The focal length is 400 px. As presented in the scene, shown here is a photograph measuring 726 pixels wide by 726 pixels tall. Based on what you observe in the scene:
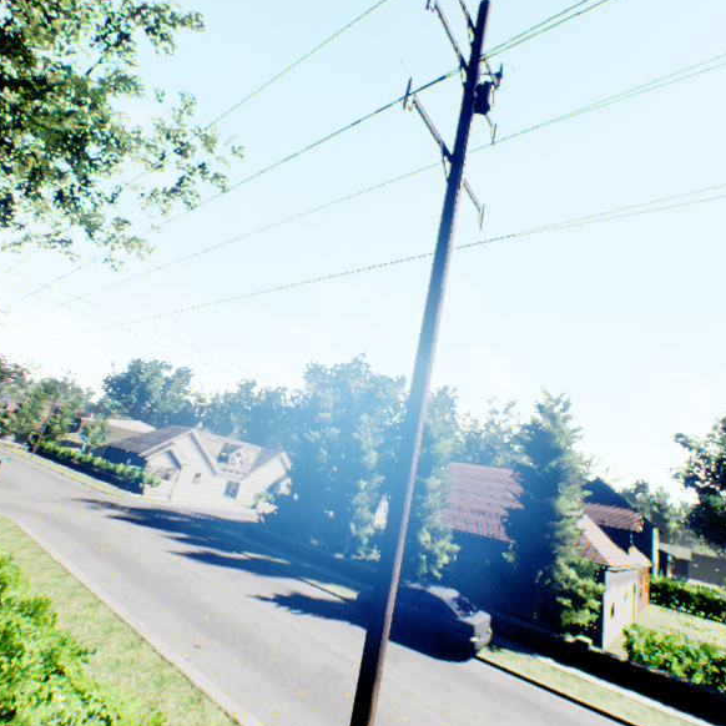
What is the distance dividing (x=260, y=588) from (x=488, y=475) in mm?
16430

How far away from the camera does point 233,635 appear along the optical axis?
35.6ft

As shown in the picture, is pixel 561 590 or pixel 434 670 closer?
pixel 434 670

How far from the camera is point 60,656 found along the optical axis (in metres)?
4.98

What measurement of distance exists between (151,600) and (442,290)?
1327 cm

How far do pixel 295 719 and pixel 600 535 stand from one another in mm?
23247

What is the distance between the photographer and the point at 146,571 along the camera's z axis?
1483 cm

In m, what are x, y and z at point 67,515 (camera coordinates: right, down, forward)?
(-15.87, 8.33, 21.63)

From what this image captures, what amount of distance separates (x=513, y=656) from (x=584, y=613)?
4.17 m

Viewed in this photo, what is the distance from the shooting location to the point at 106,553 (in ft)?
53.2

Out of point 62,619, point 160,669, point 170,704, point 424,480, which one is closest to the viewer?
point 170,704

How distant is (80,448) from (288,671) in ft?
295

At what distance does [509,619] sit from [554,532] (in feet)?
13.5

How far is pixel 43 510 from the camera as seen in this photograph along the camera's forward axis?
21.6 metres

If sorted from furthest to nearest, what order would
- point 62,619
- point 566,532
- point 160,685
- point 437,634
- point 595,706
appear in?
1. point 566,532
2. point 437,634
3. point 595,706
4. point 62,619
5. point 160,685

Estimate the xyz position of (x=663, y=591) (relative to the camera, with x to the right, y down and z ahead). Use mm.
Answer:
(28031, 21466, 36045)

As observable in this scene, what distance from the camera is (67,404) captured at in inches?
2716

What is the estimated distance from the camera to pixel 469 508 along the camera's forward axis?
2344cm

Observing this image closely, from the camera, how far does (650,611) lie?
30.2 meters

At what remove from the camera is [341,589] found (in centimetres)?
1760

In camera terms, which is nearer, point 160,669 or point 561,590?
point 160,669

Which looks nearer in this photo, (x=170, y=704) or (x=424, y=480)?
(x=170, y=704)

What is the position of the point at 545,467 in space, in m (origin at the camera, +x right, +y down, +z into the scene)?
(7.97, 4.59, 17.06)
